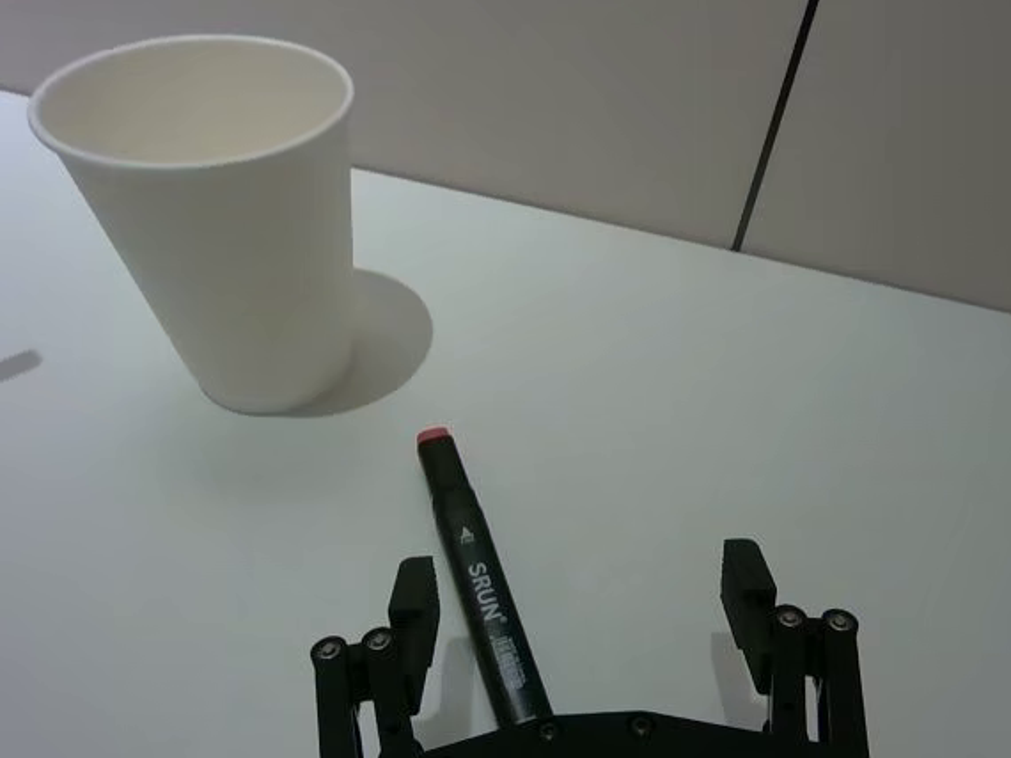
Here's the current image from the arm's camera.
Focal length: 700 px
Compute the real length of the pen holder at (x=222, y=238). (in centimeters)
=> 14.8 centimeters
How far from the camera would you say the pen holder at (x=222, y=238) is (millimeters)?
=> 216 millimeters
